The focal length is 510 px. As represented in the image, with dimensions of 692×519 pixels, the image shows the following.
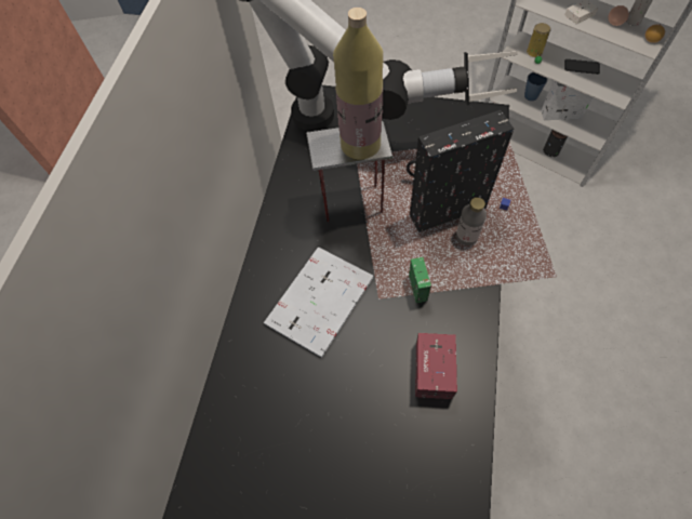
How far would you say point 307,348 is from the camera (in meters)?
1.115

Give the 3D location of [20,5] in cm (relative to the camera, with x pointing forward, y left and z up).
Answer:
(207.0, 130.9, 101.8)

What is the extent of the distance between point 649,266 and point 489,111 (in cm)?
125.9

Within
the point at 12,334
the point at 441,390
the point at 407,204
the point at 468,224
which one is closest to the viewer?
the point at 12,334

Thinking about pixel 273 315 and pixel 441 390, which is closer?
pixel 441 390

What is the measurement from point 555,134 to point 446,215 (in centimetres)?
142.3

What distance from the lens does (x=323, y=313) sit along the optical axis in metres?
1.143

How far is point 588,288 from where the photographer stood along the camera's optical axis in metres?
2.138

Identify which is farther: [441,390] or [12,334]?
[441,390]

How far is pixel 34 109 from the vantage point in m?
2.219

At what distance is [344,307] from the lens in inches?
45.17

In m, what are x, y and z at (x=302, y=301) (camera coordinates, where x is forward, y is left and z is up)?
(1.159, 0.099, -0.095)

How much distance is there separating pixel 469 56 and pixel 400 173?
331 millimetres

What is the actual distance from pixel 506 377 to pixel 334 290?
1108 mm

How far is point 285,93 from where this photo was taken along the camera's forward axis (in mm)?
2754

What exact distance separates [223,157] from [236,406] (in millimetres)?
607

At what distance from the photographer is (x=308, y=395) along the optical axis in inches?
42.03

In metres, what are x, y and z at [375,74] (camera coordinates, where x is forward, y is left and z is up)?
(0.890, -0.052, 0.324)

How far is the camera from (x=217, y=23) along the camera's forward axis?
3.753ft

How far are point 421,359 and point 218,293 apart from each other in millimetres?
623

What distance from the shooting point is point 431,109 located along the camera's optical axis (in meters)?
1.433

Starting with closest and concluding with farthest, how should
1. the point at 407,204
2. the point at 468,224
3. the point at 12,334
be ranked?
1. the point at 12,334
2. the point at 468,224
3. the point at 407,204
